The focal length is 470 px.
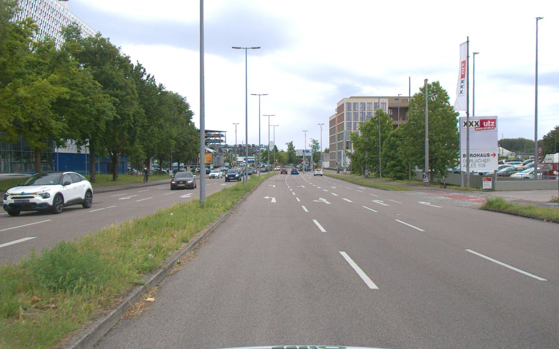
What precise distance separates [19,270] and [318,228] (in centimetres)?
836

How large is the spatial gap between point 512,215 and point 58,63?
33.8m

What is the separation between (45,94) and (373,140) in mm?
51516

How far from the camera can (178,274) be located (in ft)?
22.8

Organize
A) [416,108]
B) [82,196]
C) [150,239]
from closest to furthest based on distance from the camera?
[150,239] → [82,196] → [416,108]

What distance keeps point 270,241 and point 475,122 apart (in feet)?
107

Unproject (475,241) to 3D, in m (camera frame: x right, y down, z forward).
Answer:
(4.48, 1.57, 11.00)

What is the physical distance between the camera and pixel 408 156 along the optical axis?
165 ft

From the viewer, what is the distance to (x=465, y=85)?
1442 inches

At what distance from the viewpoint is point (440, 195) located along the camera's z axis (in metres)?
32.8

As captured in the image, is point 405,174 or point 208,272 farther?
point 405,174

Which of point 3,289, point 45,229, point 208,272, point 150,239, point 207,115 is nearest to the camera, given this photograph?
point 3,289

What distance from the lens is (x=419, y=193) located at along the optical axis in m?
35.5

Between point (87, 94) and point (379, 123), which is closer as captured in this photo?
point (87, 94)

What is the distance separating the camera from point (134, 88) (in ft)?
161

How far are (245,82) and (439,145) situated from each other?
67.2 ft

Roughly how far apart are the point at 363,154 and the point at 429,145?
28.2 metres

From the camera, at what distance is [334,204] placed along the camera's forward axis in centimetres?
2226

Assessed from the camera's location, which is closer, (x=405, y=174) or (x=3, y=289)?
(x=3, y=289)

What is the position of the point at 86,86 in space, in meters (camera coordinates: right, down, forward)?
(-18.00, -7.44, 42.89)

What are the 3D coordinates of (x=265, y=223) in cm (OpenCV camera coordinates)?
(-56, 146, 1389)

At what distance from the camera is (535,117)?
39.7m

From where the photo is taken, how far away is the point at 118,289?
5.08 m
